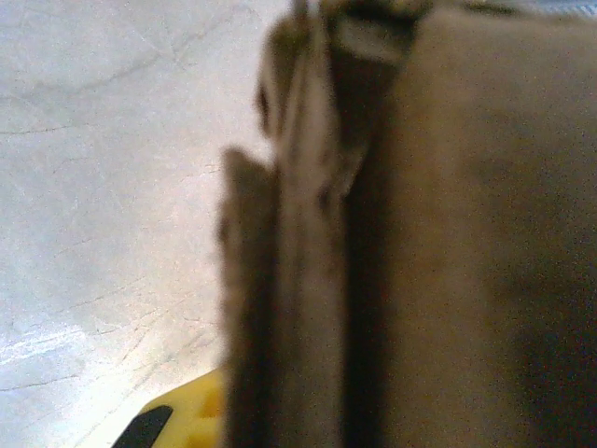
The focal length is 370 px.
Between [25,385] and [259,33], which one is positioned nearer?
[25,385]

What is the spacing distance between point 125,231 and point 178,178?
4.4 cm

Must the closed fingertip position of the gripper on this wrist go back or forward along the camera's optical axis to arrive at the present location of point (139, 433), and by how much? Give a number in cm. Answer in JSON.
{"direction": "back", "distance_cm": 3.6}

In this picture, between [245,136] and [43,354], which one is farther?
[245,136]

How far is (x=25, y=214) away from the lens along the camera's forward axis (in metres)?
0.161

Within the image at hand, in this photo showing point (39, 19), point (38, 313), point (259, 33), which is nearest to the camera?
point (39, 19)

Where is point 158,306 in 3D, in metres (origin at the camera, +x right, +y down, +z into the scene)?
(-0.086, 0.052, 0.233)

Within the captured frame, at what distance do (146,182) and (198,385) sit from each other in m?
0.159

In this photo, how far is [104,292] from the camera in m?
0.201

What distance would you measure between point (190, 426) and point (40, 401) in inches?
7.17

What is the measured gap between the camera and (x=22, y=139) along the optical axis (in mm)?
153

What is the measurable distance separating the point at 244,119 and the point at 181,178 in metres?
0.064

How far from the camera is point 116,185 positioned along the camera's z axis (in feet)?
0.625

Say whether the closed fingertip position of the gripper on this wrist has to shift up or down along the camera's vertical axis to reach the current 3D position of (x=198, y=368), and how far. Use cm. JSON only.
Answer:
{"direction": "down", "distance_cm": 7.4}

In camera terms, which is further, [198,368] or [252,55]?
[198,368]

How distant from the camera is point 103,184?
0.185 metres

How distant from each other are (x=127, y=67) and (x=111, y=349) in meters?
0.157

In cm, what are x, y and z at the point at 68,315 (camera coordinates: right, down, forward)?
(-11.6, 4.7, 18.8)

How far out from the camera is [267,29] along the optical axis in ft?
0.810

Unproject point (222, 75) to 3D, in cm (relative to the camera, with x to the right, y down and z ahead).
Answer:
(-4.4, -9.4, 22.8)

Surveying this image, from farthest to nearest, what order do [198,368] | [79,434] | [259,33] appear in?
[198,368] > [259,33] > [79,434]

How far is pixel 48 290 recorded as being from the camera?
17.6 cm

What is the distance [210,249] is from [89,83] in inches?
5.03

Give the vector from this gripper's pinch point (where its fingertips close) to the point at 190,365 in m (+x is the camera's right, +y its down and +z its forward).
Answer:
(-0.077, 0.069, 0.180)

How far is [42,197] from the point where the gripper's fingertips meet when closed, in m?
0.143

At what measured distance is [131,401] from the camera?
236 mm

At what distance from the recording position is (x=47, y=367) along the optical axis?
0.185 metres
